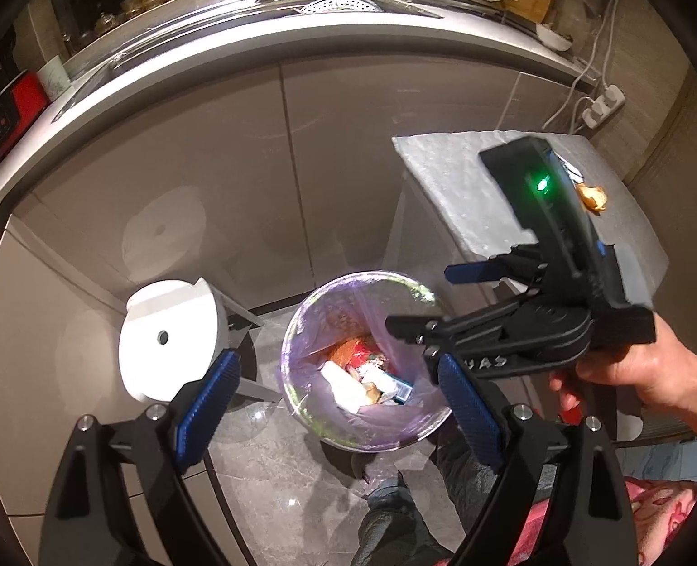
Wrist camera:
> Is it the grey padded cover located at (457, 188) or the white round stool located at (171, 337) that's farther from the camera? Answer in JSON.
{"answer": "white round stool"}
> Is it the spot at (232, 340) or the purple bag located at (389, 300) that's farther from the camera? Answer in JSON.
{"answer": "spot at (232, 340)"}
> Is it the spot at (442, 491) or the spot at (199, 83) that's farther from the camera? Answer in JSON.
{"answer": "spot at (442, 491)"}
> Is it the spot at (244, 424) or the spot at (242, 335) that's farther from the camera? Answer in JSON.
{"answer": "spot at (242, 335)"}
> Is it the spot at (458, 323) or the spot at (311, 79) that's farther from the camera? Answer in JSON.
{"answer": "spot at (311, 79)"}
